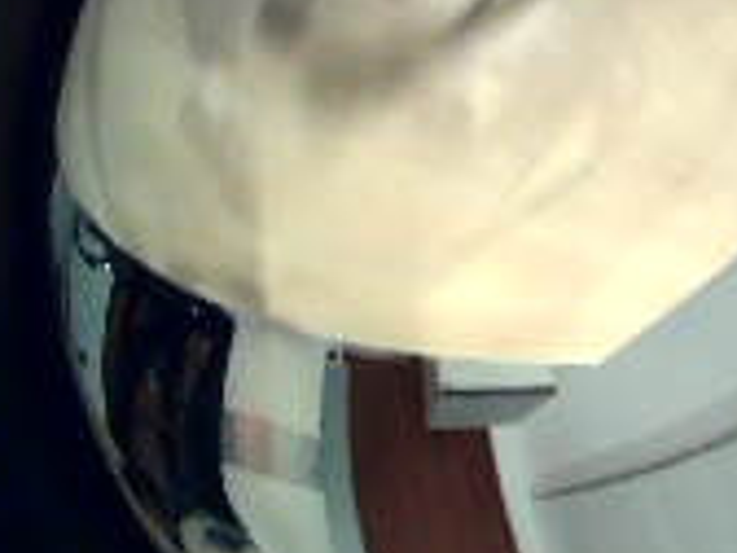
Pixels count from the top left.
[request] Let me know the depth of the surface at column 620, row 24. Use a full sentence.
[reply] The range from the camera to the surface at column 620, row 24 is 7.6 cm.
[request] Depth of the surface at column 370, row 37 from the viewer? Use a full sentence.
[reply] The surface at column 370, row 37 sits 11.9 cm from the camera.
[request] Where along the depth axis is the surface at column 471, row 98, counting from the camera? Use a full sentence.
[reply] The surface at column 471, row 98 lies at roughly 12.4 cm from the camera.
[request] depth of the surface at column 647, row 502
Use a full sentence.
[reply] The camera sees the surface at column 647, row 502 at a depth of 66.4 cm.
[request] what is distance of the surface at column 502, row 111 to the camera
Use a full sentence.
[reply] From where the picture was taken, the surface at column 502, row 111 is about 12.4 cm away.
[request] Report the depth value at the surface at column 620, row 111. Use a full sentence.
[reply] The depth of the surface at column 620, row 111 is 10.3 cm.
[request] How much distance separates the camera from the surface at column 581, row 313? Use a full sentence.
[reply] The z-distance from the camera to the surface at column 581, row 313 is 24.6 cm.
